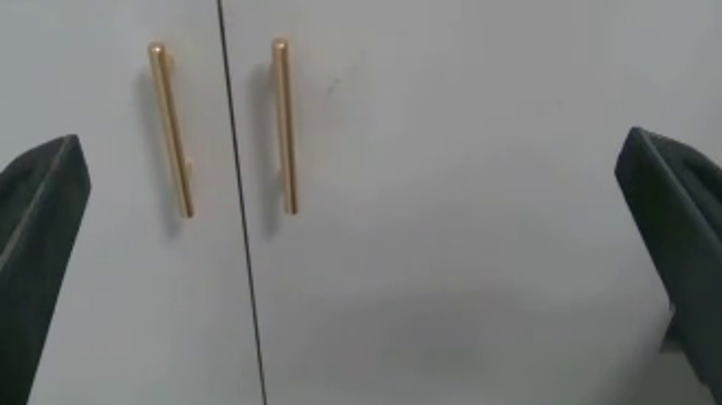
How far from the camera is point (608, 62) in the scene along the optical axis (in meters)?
0.529

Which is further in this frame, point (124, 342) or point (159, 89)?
point (124, 342)

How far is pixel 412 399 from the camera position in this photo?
79.9cm

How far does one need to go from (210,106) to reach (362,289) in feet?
0.786

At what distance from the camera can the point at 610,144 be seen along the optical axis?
57.8 cm

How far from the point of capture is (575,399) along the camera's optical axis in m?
0.829

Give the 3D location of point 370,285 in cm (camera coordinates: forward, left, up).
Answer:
(66.1, -0.7, -7.5)

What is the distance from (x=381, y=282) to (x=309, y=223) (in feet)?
0.334

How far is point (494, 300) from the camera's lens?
69.6 cm

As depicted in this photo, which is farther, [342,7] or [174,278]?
[174,278]

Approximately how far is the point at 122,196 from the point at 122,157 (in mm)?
41

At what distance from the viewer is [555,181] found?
0.601 meters

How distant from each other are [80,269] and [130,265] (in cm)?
4.3

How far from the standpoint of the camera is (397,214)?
607 millimetres

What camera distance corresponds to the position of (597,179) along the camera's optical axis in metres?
0.605

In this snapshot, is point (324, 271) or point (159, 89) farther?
point (324, 271)

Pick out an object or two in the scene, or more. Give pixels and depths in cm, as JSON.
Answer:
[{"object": "cupboard doors", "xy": [260, 289], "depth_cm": 65.0}]

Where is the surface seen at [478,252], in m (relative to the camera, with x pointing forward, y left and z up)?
(0.647, -0.102, -0.043)
